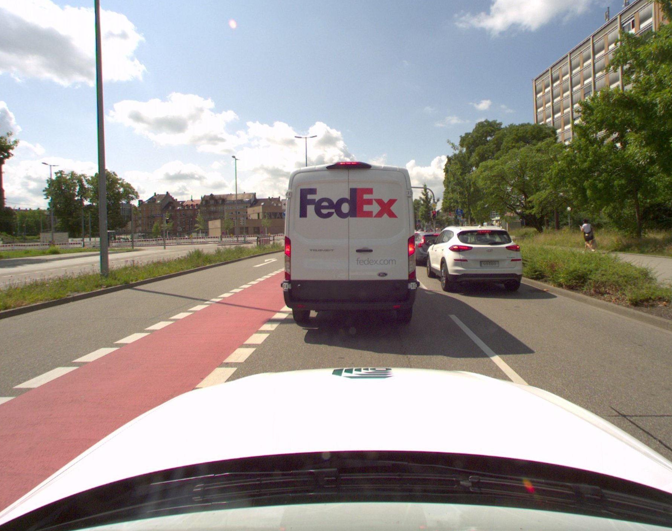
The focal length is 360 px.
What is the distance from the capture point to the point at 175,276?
42.2ft

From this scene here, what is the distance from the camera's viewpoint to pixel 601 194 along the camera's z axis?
1511cm

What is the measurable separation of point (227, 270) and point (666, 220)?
99.8 feet

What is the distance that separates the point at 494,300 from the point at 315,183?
4853 millimetres

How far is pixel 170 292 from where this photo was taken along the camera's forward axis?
31.7ft

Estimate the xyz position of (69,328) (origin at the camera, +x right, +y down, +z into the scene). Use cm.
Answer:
(-427, 97, 625)

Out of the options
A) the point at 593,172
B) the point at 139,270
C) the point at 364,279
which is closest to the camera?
the point at 364,279

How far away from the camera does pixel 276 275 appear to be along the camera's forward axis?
42.5 ft

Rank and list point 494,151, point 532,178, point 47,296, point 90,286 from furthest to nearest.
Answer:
1. point 494,151
2. point 532,178
3. point 90,286
4. point 47,296

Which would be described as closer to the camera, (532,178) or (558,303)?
(558,303)

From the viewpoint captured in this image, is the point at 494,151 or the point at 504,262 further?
the point at 494,151

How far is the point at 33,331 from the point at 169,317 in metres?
1.90

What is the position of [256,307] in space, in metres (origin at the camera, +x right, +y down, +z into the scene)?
(-1.60, 0.81, 7.61)

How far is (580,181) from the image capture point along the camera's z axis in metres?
16.3

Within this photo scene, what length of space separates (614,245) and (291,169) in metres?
17.7

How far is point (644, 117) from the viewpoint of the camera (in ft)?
17.9

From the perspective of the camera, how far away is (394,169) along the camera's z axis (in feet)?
17.3

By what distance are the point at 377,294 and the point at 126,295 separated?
6934 millimetres

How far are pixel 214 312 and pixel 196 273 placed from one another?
710cm

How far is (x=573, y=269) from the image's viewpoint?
8.46 metres

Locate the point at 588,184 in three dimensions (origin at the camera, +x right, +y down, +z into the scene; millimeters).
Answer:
(11203, -3541, 15165)

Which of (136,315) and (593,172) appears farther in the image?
(593,172)

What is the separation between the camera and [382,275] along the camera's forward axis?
17.2ft
